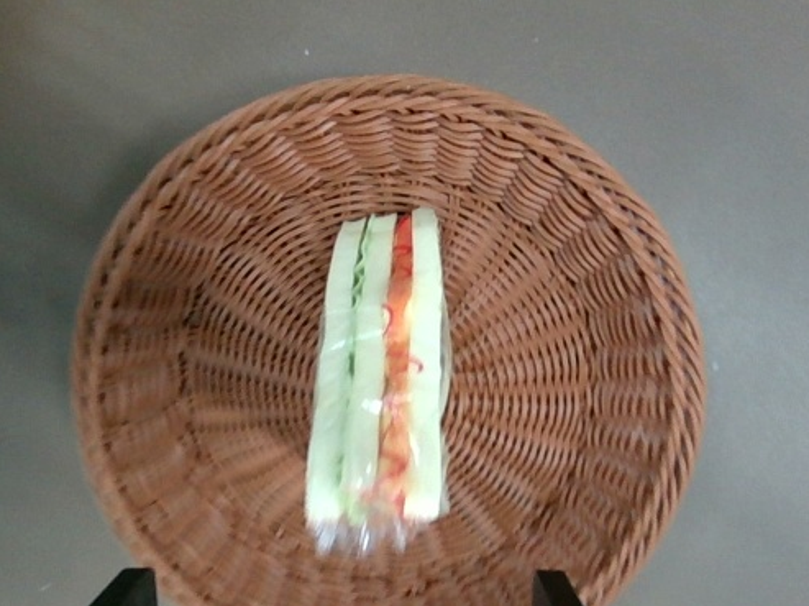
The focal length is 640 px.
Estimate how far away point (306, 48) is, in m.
0.31
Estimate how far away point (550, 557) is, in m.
0.33
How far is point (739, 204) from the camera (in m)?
0.32
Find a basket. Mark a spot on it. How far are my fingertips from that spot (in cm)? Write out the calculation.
Where the fingertips would meet: pixel (349, 578), depth ≈ 16.3 cm
Basket: pixel (573, 422), depth ≈ 33.2 cm
Forward = object depth - fingertip depth = 33.2 - 16.3 = 16.9 cm
Right of the fingertips ≈ 10.4 cm
Down from the fingertips ≈ -2.7 cm
Distance = √(forward² + right² + down²) = √(16.9² + 10.4² + (-2.7)²) = 20.0 cm
